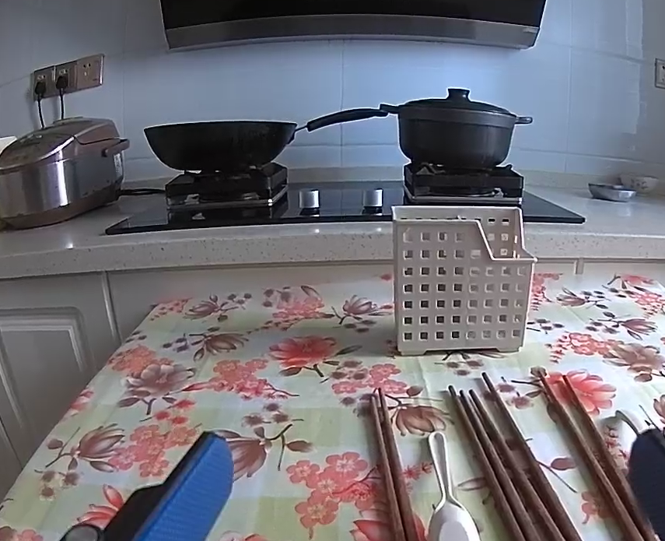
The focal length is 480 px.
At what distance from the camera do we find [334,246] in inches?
25.89

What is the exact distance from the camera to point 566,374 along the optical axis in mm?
440

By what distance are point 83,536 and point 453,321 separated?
45.6 centimetres

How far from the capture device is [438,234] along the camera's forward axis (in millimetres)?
464

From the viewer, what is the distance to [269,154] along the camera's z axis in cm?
89.2

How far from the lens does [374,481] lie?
0.323 m

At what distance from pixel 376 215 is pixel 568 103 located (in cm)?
78.8

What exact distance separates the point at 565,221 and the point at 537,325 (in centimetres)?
23.9

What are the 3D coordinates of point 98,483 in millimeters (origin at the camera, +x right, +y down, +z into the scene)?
(-195, 161, 324)

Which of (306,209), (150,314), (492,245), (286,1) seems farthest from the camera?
(286,1)

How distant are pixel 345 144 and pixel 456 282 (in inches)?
31.88

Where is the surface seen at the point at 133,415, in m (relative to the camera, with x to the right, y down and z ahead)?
(-0.197, 0.132, 0.420)

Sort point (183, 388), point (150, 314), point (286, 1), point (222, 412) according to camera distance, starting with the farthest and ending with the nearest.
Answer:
point (286, 1), point (150, 314), point (183, 388), point (222, 412)

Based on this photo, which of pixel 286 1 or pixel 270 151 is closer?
pixel 270 151

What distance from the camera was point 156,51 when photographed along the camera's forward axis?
3.775 feet

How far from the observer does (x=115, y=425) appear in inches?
15.86

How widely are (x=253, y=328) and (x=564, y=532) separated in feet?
1.456

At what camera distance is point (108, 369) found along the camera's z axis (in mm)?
508

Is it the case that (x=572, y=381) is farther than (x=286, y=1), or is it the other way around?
(x=286, y=1)

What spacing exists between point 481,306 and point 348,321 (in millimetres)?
187

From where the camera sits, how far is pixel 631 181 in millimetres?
1089

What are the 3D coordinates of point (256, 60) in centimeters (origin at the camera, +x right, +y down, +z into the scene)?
(-21.6, -53.8, 115.2)

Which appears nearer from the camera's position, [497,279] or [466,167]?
[497,279]
